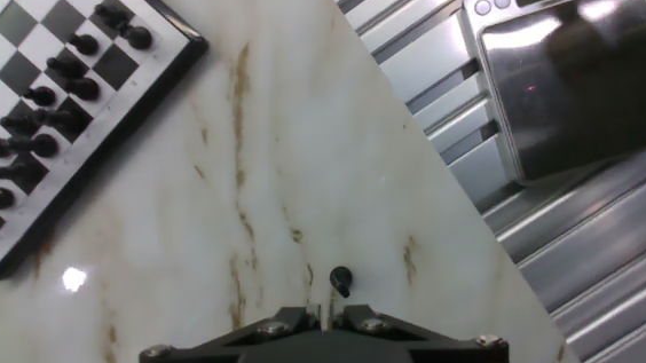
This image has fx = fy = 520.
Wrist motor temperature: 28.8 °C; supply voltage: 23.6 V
**Question:** What's the z-distance of the point at x=439, y=325 from the camera? Use a full sentence.
**Answer:** Relative to the camera, the point at x=439, y=325 sits at a depth of 0.339 metres.

**Question:** What's the camera depth reading for the stray black pawn @ x=339, y=278? Use a full sentence.
**Answer:** Relative to the camera, the stray black pawn @ x=339, y=278 sits at a depth of 0.335 metres.

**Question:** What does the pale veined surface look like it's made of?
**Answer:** Marble or marble-look stone

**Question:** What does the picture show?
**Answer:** A gripper over a pale veined tabletop with a lone black chess piece near it, a chessboard with black pieces in one corner, and a dark-faced device on a ridged metallic surface in another.

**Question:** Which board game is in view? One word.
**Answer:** Chess

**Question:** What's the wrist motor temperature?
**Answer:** 28.8 °C

